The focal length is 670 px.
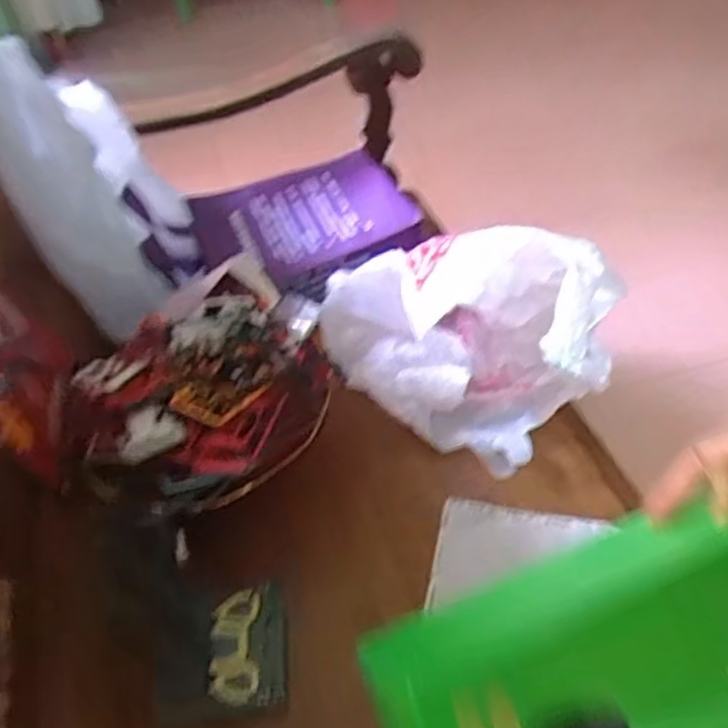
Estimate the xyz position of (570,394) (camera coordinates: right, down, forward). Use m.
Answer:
(0.213, 0.032, 0.691)

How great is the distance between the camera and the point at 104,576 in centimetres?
55.8

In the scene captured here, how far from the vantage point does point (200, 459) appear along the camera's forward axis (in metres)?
0.562

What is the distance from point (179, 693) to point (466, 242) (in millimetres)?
468

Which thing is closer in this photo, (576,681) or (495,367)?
(576,681)

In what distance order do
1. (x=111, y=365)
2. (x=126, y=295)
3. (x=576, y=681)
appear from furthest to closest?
(x=126, y=295) → (x=111, y=365) → (x=576, y=681)

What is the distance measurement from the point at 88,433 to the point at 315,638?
0.273 meters

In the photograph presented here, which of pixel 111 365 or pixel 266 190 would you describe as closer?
pixel 111 365

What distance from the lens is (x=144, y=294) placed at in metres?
0.817

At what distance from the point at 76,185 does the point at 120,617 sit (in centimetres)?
45.0

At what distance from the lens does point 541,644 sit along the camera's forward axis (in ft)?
0.916

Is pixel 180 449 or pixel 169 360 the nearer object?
pixel 180 449

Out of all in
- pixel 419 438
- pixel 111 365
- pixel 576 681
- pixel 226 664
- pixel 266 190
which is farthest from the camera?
pixel 266 190

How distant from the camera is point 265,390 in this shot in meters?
0.587

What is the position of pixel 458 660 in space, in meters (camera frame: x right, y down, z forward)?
(0.040, 0.126, 0.286)

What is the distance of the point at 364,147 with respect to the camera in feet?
3.290

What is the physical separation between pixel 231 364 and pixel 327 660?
0.281 meters

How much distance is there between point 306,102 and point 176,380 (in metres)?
0.527

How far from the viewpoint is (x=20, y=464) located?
53.0 centimetres

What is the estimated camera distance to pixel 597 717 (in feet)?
0.881

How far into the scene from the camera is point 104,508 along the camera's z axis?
56.6 cm

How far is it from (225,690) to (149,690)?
0.060 m

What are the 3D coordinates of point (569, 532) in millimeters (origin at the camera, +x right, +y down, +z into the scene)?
(192, 158, 626)
